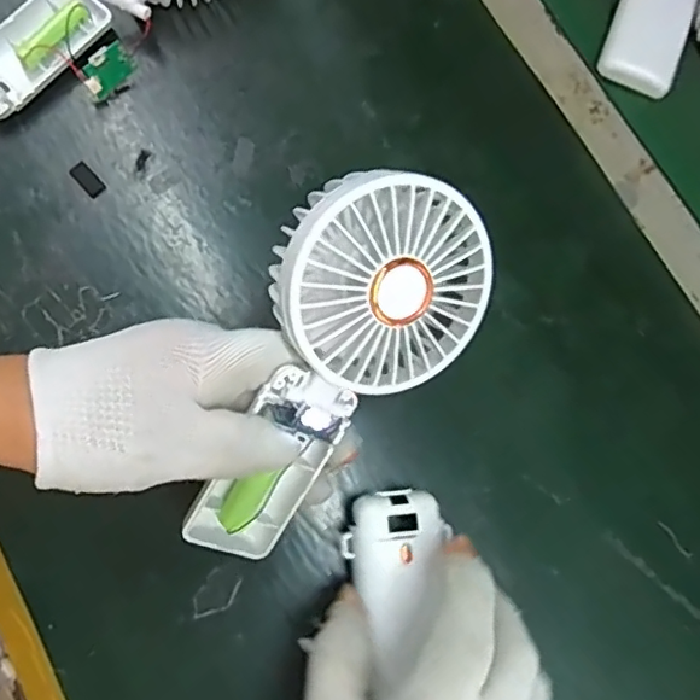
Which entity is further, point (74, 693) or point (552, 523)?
point (552, 523)

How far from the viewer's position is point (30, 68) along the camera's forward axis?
37.4cm

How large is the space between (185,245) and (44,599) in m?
0.200

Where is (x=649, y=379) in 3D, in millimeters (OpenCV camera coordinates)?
(158, 15, 391)

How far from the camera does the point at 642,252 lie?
0.408 metres

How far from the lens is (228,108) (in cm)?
39.2

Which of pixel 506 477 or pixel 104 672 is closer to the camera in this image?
pixel 104 672

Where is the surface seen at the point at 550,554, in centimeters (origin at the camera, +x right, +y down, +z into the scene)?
(10.0, 10.4, 37.1)

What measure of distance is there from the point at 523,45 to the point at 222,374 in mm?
296

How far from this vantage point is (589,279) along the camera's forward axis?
399 millimetres

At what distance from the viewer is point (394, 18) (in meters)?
0.415

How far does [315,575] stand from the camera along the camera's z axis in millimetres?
352

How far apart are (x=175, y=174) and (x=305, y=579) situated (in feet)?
0.767

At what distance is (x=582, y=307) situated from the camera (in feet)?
1.293

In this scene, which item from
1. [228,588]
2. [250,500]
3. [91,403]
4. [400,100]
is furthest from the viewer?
[400,100]

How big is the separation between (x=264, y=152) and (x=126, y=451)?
0.696 ft

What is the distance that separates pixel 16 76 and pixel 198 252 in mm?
155

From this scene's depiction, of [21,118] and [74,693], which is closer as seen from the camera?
[74,693]

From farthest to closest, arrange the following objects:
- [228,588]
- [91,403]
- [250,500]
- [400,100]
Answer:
[400,100]
[228,588]
[250,500]
[91,403]

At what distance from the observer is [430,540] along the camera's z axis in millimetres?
329

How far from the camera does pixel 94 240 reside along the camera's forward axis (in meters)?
0.367

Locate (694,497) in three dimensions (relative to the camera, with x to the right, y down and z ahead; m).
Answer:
(0.176, 0.076, 0.386)

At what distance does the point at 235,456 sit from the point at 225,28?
0.282 meters
